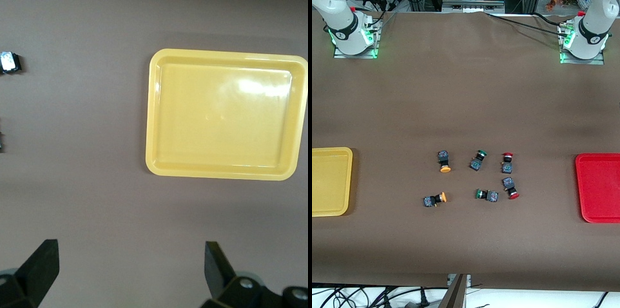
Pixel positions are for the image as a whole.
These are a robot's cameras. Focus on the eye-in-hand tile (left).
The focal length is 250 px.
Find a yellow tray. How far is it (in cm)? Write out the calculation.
Location: (155, 116)
Edge pixels: (147, 110), (303, 119)
Apparent size = √((303 - 147)² + (119 - 110)²) = 156 px
Physical size ≈ 33.8 cm
Depth = focal length × physical size / apparent size = 250 × 33.8 / 156 = 54.2 cm
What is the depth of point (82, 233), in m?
0.604
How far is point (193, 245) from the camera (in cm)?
61.0
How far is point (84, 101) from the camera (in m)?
0.546
